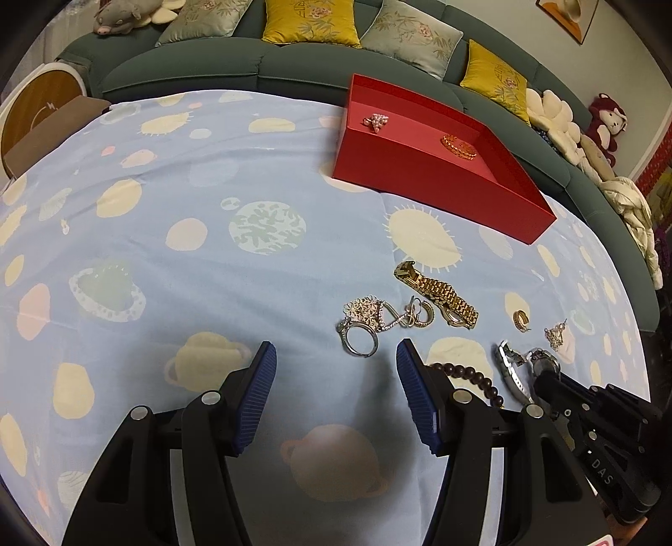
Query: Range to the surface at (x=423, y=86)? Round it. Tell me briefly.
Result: Depth: 67 cm.
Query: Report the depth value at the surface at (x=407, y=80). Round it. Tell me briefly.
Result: Depth: 66 cm.
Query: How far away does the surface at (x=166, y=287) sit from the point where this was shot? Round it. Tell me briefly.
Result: Roughly 13 cm.
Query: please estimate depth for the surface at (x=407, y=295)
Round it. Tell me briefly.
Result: Depth: 16 cm.
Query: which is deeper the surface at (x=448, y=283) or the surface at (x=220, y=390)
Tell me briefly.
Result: Probably the surface at (x=448, y=283).
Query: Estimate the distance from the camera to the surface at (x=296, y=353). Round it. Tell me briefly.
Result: Its depth is about 13 cm.
